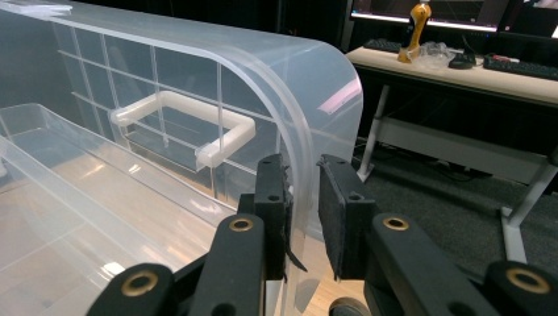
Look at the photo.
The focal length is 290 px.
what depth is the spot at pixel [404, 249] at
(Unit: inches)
2.4 in

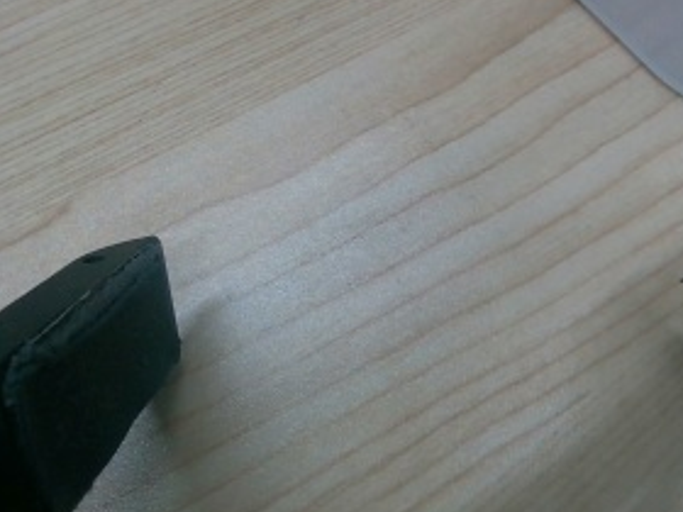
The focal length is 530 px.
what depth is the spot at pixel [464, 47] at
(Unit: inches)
4.8 in

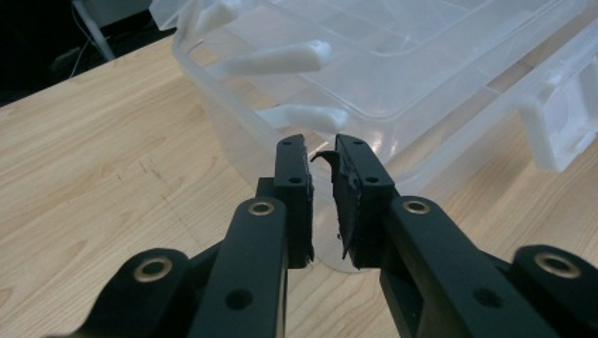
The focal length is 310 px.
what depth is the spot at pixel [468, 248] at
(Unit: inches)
2.5 in

